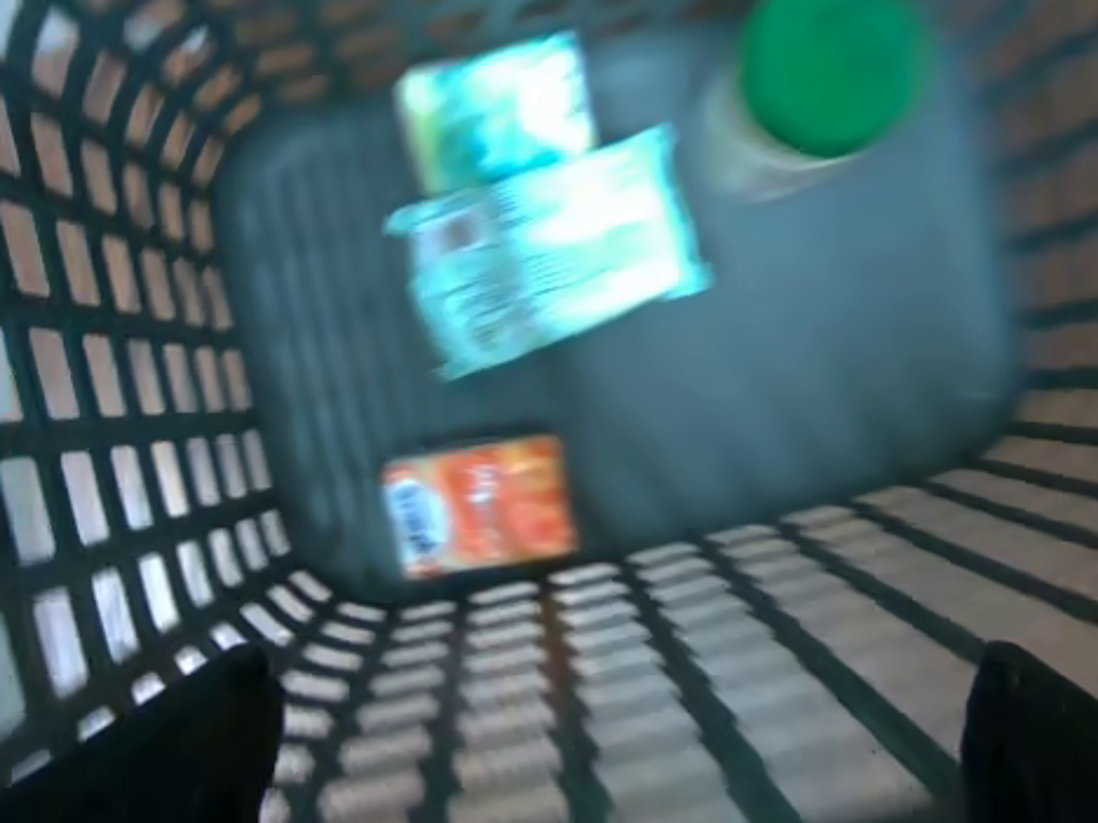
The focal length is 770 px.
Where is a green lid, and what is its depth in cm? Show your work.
Position in the image: (834, 50)
Edge pixels: (742, 78), (920, 78)
Size in pixels = 920 - 742 = 178 px
Real size ≈ 6.6 cm
Distance from the camera = focal length * real size / size in pixels = 770 * 6.6 / 178 = 28.6 cm
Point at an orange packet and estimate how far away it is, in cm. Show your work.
Position in the image: (477, 502)
Edge pixels: (393, 522), (564, 493)
Size in pixels = sqrt((564 - 393)^2 + (522 - 493)^2) = 173 px
Real size ≈ 7.6 cm
Distance from the camera = focal length * real size / size in pixels = 770 * 7.6 / 173 = 33.8 cm
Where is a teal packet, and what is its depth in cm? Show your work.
Position in the image: (557, 247)
Edge pixels: (527, 175), (577, 332)
Size in pixels = sqrt((577 - 527)^2 + (332 - 175)^2) = 165 px
Real size ≈ 7.2 cm
Distance from the camera = focal length * real size / size in pixels = 770 * 7.2 / 165 = 33.6 cm
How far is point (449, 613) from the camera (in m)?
0.322
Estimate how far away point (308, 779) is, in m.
0.209
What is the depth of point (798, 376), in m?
0.368
